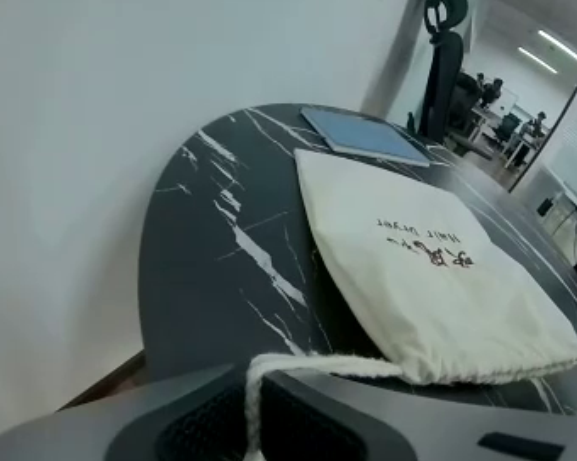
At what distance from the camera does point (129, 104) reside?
231 millimetres

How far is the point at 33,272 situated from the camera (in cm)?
22.2

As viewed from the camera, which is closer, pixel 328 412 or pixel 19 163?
pixel 328 412

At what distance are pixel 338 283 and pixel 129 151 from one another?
277mm

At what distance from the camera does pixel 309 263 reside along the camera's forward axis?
198 millimetres

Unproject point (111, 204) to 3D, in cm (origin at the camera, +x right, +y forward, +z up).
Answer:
(-22.9, 28.3, 3.6)

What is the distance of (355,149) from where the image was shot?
0.38 metres

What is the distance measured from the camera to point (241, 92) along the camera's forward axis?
368 mm

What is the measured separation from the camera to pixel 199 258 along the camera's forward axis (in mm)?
169

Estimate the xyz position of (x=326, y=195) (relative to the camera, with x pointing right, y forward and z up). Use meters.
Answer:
(0.036, 0.238, 0.032)

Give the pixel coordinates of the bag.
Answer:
[423,268]

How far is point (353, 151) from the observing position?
375 millimetres

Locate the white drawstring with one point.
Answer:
(294,363)

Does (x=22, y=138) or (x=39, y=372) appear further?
(x=39, y=372)

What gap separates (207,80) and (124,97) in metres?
0.12

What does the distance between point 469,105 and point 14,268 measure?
404.4 cm

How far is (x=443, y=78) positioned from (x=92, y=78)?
35.79 inches

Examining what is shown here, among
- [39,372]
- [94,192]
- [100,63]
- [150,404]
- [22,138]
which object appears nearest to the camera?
[150,404]

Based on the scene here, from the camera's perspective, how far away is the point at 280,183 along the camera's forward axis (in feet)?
0.87
